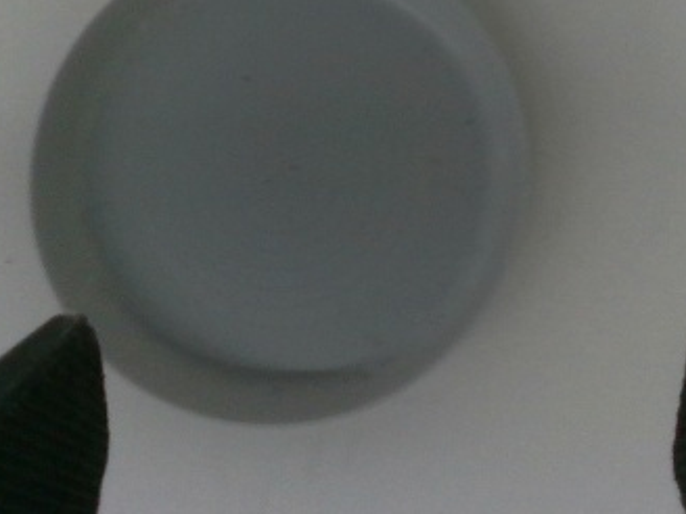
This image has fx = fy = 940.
**gripper too close to the grey bowl near <279, 170>. which way should it move sideways, left or right?**
right

**moving the gripper 50 cm forward: do the fingertips end up short of the grey bowl near <279, 170>? Reply YES or NO.**
NO

